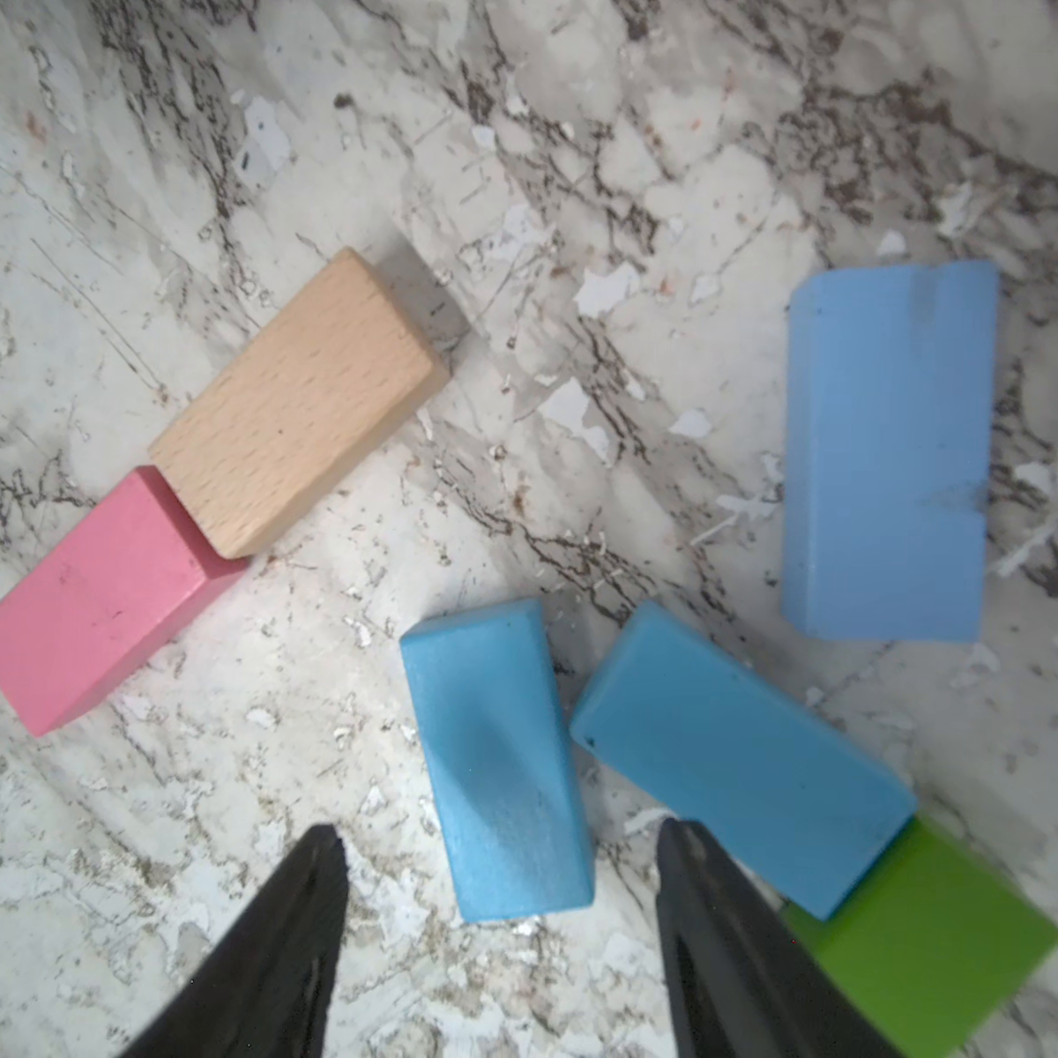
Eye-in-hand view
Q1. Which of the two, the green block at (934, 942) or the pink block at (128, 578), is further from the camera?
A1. pink block

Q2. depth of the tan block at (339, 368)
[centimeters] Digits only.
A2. 11.8

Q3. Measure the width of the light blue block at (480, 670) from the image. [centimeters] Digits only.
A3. 3.0

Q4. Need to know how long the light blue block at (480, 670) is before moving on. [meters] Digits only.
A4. 0.059

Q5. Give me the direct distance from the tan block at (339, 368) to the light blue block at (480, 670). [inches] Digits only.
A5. 2.5

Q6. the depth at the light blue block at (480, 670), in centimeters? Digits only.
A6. 11.9

